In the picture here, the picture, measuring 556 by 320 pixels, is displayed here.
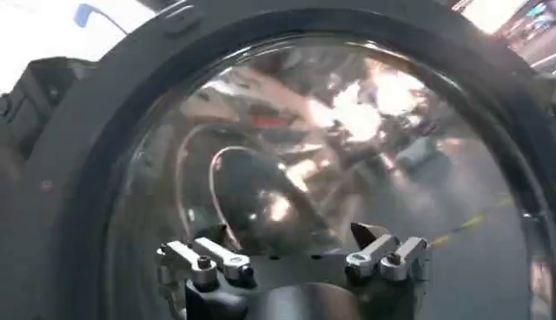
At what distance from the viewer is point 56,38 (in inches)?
73.31

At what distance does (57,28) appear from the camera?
74.45 inches
